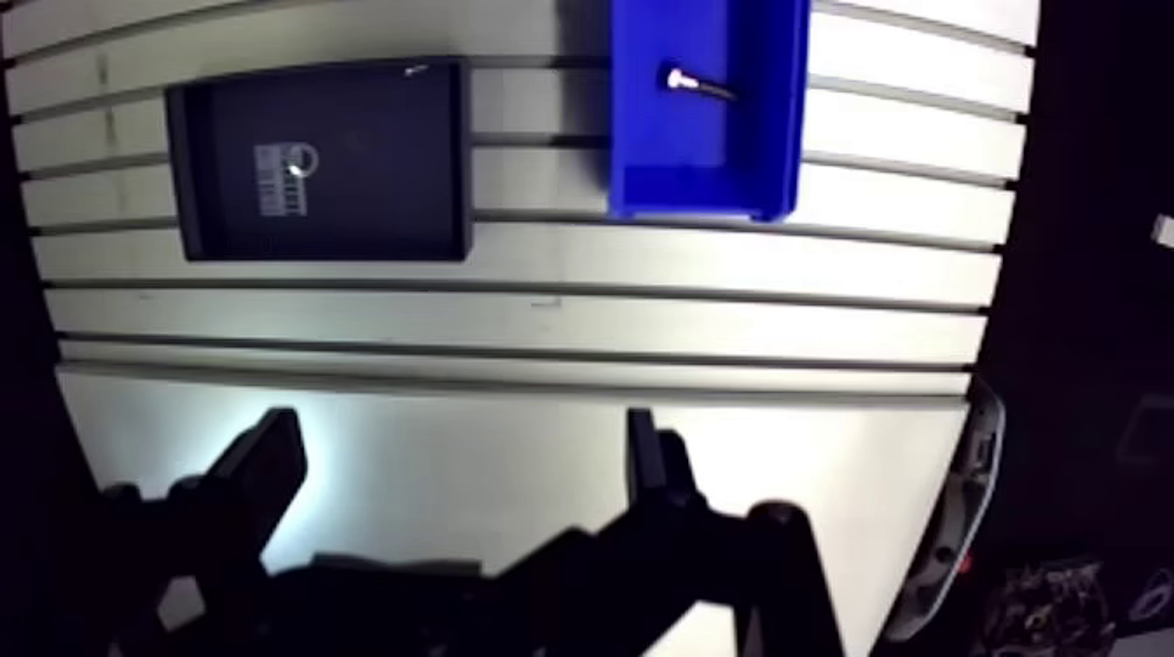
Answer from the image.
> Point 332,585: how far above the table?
35.0 cm
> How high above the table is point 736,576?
33.1 cm
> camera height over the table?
42.0 cm
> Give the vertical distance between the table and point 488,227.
0.0 cm
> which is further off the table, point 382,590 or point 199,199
point 382,590
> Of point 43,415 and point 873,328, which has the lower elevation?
point 873,328
